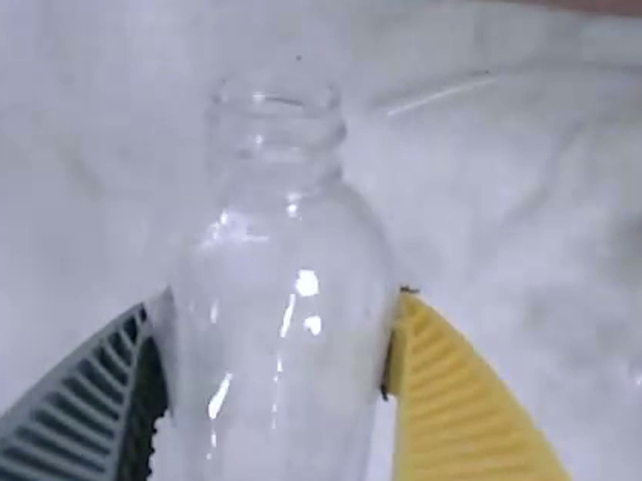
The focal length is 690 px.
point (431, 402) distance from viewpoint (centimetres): 10.5
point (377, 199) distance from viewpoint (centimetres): 17.9
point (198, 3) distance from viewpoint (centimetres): 16.5
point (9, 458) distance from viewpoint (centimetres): 8.5
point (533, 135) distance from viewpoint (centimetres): 17.9
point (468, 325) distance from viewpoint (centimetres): 18.8
